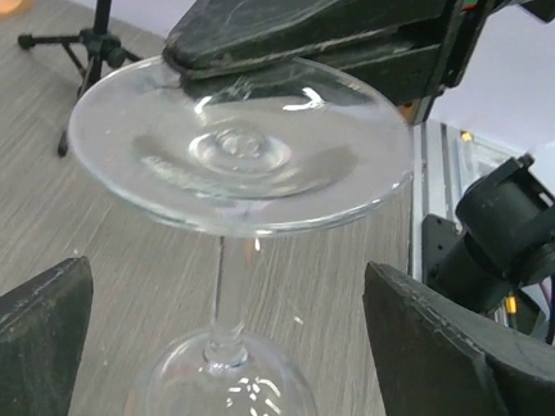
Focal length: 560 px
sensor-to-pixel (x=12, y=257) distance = 42.2 centimeters.
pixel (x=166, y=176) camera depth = 9.9 centimeters.
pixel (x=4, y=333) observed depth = 9.1 centimeters.
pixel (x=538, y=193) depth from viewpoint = 44.7 centimeters.
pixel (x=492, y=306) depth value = 51.4 centimeters.
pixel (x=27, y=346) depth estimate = 10.0 centimeters.
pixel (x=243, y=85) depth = 13.1 centimeters.
